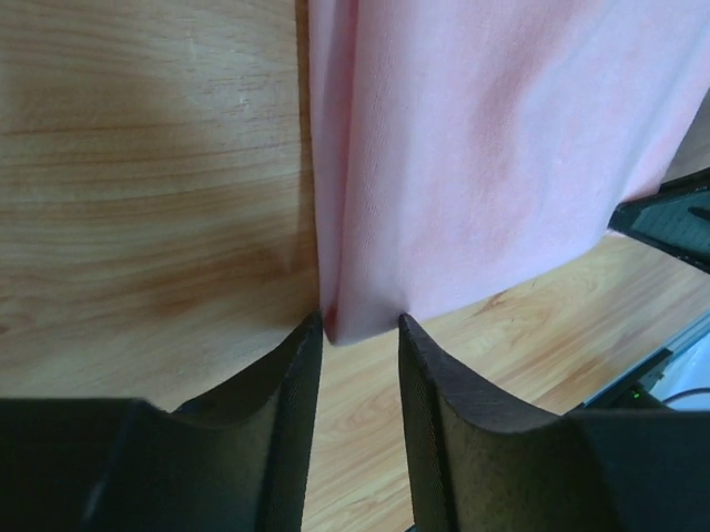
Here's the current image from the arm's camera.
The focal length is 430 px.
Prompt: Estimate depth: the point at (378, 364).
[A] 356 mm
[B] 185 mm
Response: B

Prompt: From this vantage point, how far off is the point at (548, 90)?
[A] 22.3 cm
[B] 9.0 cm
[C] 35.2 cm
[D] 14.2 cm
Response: D

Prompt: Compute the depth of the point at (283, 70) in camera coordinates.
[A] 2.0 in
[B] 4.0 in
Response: B

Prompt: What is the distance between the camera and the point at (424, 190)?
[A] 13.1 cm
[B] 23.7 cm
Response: A

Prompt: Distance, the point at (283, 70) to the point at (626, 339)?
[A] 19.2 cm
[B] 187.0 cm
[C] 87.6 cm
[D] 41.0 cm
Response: D

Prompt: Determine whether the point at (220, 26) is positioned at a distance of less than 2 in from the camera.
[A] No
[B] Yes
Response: A

